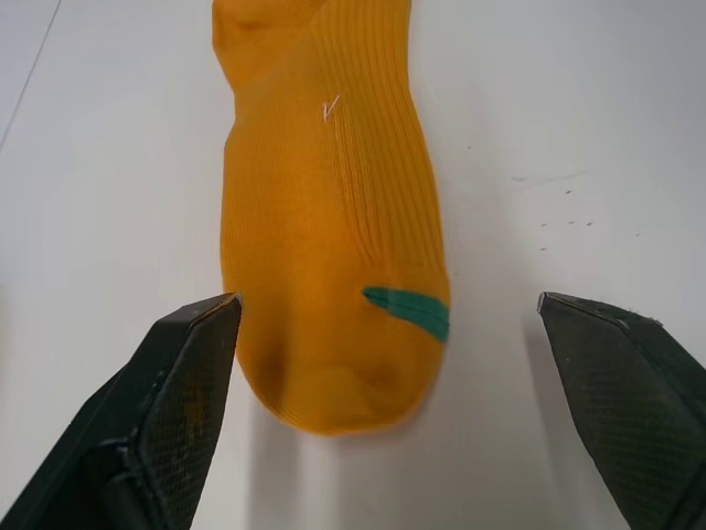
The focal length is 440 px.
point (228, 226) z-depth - 14 centimetres
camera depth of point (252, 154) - 15 centimetres
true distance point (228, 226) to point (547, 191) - 10 centimetres
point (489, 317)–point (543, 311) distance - 2 centimetres
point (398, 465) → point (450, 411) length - 2 centimetres
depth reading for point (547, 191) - 13 centimetres
